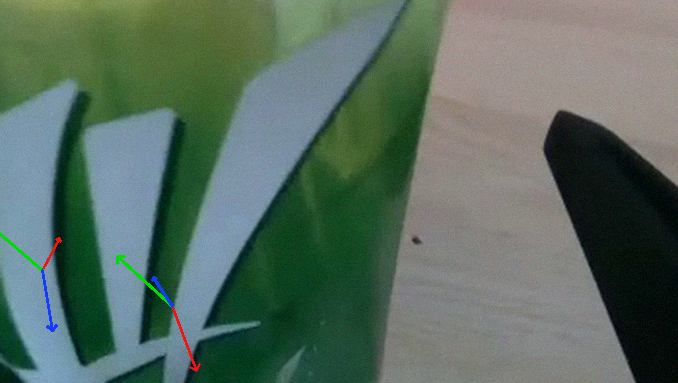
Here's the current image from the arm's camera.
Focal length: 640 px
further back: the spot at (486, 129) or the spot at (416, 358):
the spot at (486, 129)
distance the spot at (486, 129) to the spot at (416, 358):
107 mm
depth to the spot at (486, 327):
193 mm
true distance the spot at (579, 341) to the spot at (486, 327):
26 mm
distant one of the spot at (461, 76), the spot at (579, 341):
the spot at (461, 76)
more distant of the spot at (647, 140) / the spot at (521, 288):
the spot at (647, 140)
